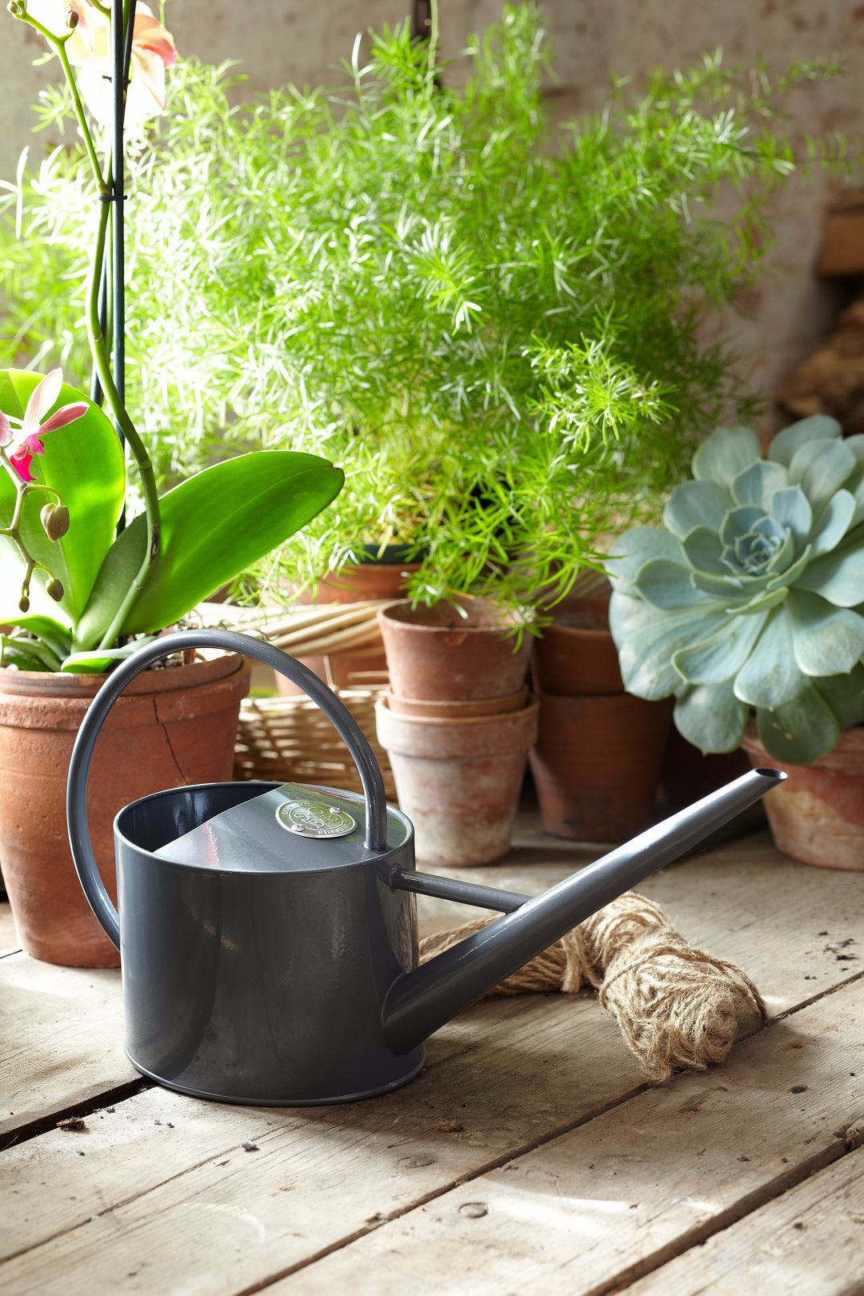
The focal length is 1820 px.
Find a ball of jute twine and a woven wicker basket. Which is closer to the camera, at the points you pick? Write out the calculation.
Ball of jute twine: at (638, 982), depth ≈ 95.4 cm
Woven wicker basket: at (306, 742), depth ≈ 125.8 cm
Depths: 95.4 < 125.8
Closer: ball of jute twine
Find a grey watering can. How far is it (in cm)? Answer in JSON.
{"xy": [311, 915], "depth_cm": 87.8}
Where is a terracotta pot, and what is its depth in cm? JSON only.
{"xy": [459, 781], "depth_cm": 120.9}
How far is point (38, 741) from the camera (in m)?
1.030
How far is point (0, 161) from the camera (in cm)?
142.2
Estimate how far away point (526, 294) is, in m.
1.229
